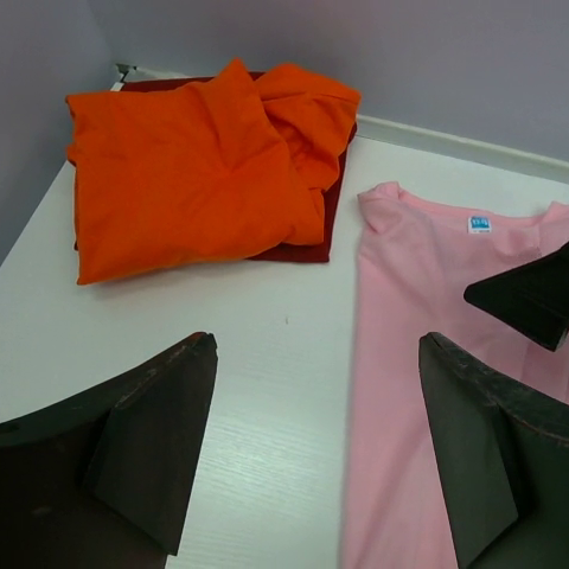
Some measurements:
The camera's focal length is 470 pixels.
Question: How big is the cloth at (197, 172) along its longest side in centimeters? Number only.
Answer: 25.9

